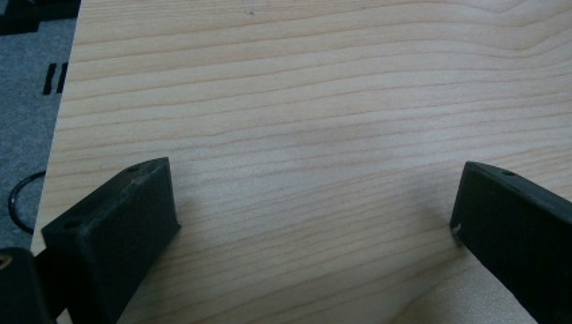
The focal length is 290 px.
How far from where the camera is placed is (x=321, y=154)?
0.109m

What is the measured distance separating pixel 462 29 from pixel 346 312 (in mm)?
136

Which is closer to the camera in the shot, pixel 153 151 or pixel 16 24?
pixel 153 151

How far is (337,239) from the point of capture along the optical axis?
9.6cm

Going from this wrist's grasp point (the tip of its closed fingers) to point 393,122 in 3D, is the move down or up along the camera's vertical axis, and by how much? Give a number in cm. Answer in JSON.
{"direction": "up", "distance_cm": 2.3}

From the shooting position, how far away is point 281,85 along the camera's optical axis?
0.123 metres

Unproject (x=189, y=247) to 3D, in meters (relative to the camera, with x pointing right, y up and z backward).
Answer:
(-0.031, -0.028, -0.095)

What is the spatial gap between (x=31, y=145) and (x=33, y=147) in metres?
0.012

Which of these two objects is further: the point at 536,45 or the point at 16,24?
the point at 16,24

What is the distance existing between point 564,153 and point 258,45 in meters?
0.130

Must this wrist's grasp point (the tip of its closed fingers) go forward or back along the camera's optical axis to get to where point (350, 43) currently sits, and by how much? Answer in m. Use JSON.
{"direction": "forward", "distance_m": 0.019}

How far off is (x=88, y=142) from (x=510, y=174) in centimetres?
13.8

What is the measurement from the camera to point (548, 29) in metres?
0.138

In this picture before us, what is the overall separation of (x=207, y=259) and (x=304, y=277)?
0.031 metres

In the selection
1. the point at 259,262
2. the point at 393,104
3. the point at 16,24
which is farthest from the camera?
the point at 16,24

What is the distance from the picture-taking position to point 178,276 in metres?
0.091

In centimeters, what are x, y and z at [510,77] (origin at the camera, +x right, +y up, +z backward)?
(9.7, 3.7, -12.5)

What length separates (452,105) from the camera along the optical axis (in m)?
0.119

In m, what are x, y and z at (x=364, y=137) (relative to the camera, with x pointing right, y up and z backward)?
(0.030, 0.010, -0.113)

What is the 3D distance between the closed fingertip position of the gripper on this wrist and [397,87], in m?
0.055

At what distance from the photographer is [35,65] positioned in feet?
3.564

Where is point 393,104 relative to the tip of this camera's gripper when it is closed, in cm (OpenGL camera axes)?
(3.4, 3.1, -0.5)

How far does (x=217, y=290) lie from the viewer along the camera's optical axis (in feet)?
0.294

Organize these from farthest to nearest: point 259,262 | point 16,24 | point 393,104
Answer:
point 16,24 > point 393,104 > point 259,262

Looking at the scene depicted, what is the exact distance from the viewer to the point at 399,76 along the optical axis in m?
0.125

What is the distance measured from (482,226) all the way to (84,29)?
0.580 ft
